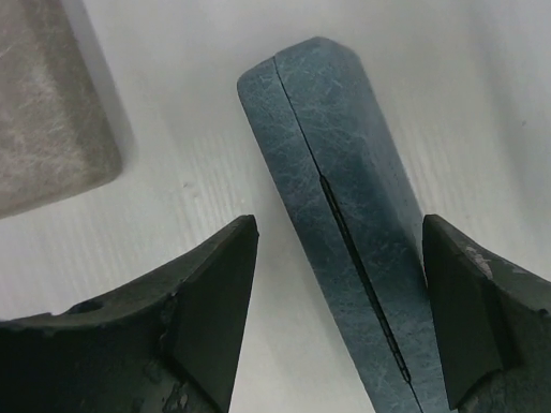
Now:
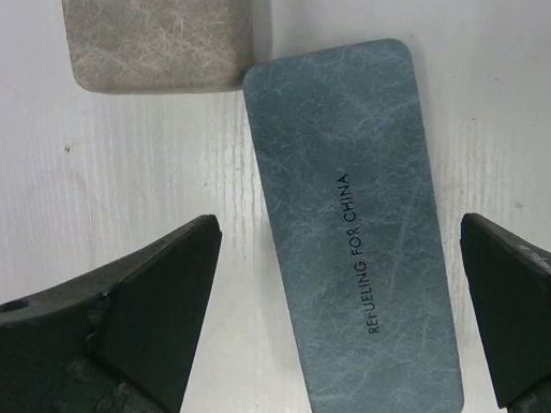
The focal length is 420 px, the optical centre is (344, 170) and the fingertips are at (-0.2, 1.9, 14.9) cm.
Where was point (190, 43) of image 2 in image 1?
[36, 155]
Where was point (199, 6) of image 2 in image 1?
[34, 119]
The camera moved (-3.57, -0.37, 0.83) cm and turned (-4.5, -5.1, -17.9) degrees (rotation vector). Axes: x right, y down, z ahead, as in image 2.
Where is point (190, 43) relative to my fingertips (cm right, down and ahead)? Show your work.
Same point in image 1: (36, 155)
Lens distortion: small
With the camera's turn undone = (36, 155) rotated by (4.5, 5.1, 17.9) degrees = (109, 40)
Shift in x = 109 - 190 = -81 px
Pixels from centre = 109 - 344 = -235 px
Depth = (focal length · move right - pixels from centre · move ahead) / shift = (420 · (-3.57) - (-235) · 0.83) / (-81) = (-1499.4 - (-195.05)) / (-81) = -1304.35 / (-81) = 16.1 cm
Right of the camera = (x - centre x) · depth / focal length = (190 - 344) · 16.1 / 420 = -5.9 cm
Down from the camera = (y - centre y) · depth / focal length = (43 - 170) · 16.1 / 420 = -4.9 cm
Offset = (right, down, depth) - fingertips = (-5.9, -4.9, 16.1) - (-0.2, 1.9, 14.9) = (-5.7, -6.8, 1.2) cm
Between the fingers? no
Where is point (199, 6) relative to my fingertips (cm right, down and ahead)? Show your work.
Same point in image 1: (34, 119)
Lens distortion: small
With the camera's turn undone = (34, 119) rotated by (4.5, 5.1, 17.9) degrees = (116, 5)
Shift in x = 116 - 199 = -83 px
Pixels from centre = 116 - 344 = -228 px
Depth = (focal length · move right - pixels from centre · move ahead) / shift = (420 · (-3.57) - (-228) · 0.83) / (-83) = (-1499.4 - (-189.24)) / (-83) = -1310.16 / (-83) = 15.8 cm
Right of the camera = (x - centre x) · depth / focal length = (199 - 344) · 15.8 / 420 = -5.5 cm
Down from the camera = (y - centre y) · depth / focal length = (6 - 170) · 15.8 / 420 = -6.2 cm
Offset = (right, down, depth) - fingertips = (-5.5, -6.2, 15.8) - (-0.2, 1.9, 14.9) = (-5.3, -8.1, 0.9) cm
Between the fingers? no
